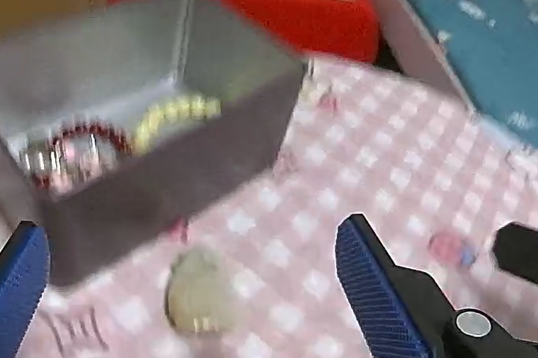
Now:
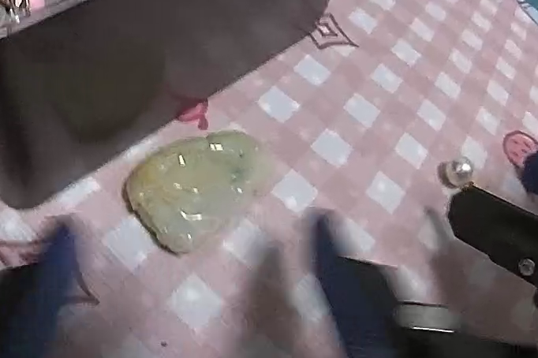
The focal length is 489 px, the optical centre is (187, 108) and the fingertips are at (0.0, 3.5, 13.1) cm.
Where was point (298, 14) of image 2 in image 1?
[260, 155]
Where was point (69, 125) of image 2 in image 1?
[93, 240]
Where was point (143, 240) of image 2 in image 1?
[140, 311]
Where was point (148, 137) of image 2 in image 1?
[145, 245]
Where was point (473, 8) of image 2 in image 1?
[420, 129]
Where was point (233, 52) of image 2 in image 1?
[210, 186]
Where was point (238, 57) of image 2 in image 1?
[213, 189]
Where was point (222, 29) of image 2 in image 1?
[203, 172]
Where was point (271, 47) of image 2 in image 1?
[238, 179]
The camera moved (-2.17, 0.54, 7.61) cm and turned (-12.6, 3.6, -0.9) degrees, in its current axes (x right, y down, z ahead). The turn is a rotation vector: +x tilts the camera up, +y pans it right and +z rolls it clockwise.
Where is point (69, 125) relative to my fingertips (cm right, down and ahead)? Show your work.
In image 1: (93, 240)
Lens distortion: small
Corrected for the turn = (93, 240) rotated by (12.6, -3.6, 0.9) degrees = (63, 129)
Shift in x = 63 - 69 = -6 px, too small to triangulate
Estimated depth ≈ 11.5 cm
Right of the camera = (x - centre x) · depth / focal length = (69 - 187) · 11.5 / 489 = -2.8 cm
Down from the camera = (y - centre y) · depth / focal length = (125 - 108) · 11.5 / 489 = 0.4 cm
Offset = (right, down, depth) - fingertips = (-2.8, 0.4, 11.5) - (0.0, 3.5, 13.1) = (-2.8, -3.1, -1.6) cm
If I closed now, would that point be between the fingertips? no
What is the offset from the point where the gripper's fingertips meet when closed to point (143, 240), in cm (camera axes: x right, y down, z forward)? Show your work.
In image 1: (140, 311)
Lens distortion: too large to triangulate
Estimated depth ≈ 13.3 cm
Right of the camera = (x - centre x) · depth / focal length = (143 - 187) · 13.3 / 489 = -1.2 cm
Down from the camera = (y - centre y) · depth / focal length = (240 - 108) · 13.3 / 489 = 3.6 cm
Offset = (right, down, depth) - fingertips = (-1.2, 3.6, 13.3) - (0.0, 3.5, 13.1) = (-1.2, 0.1, 0.2) cm
If I closed now, would that point be between the fingertips? yes
